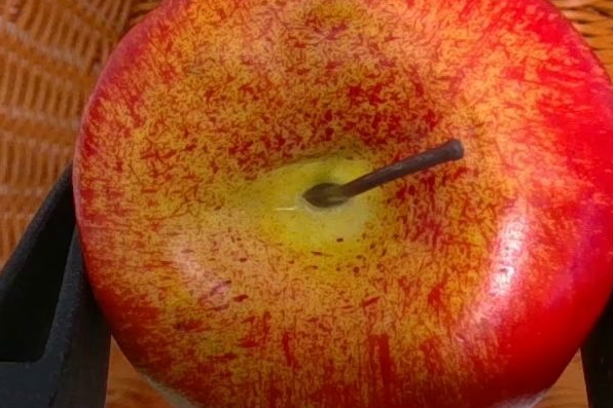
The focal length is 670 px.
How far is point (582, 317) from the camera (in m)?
0.078
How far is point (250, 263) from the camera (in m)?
0.078
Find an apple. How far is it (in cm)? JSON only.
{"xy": [355, 323], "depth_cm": 7.5}
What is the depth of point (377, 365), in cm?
7.4
